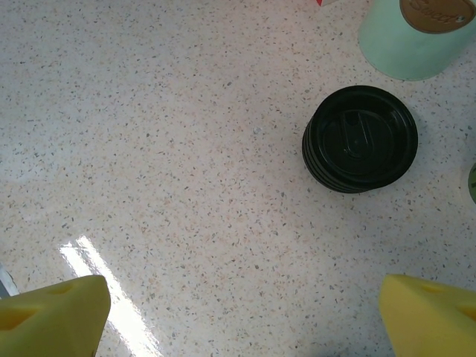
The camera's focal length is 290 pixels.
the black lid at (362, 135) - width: 9 centimetres
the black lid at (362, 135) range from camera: 26 centimetres
